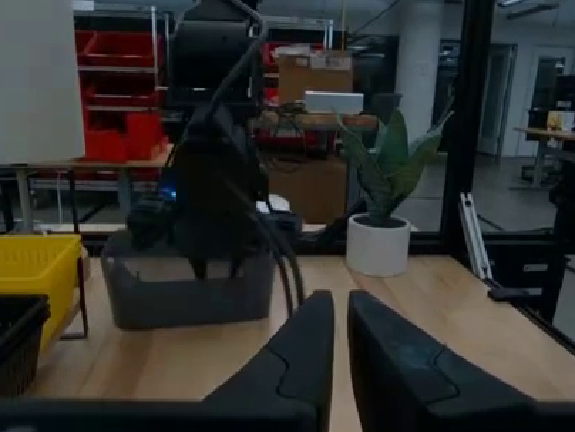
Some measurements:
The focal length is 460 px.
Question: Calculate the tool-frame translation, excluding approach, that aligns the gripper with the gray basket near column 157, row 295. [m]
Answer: You'd move 0.175 meters to the left and 0.180 meters down.

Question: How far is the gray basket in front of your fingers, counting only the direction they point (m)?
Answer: About 0.358 meters, forward only.

